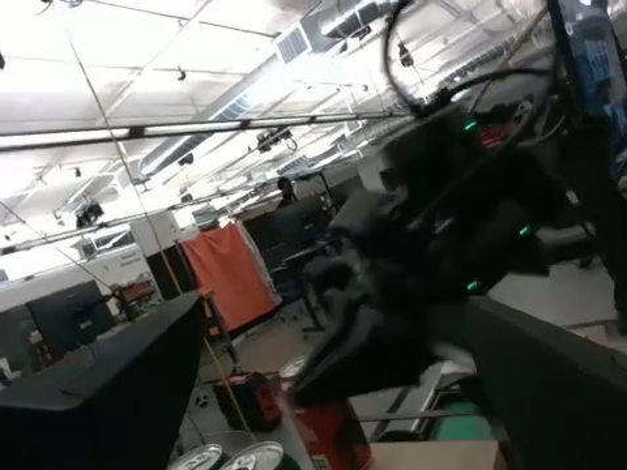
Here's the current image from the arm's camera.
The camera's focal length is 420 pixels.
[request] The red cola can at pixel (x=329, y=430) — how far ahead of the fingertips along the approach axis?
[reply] About 23.7 cm.
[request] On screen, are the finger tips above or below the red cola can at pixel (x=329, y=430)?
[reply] Above.
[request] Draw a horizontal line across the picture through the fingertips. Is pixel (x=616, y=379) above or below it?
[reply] Below.
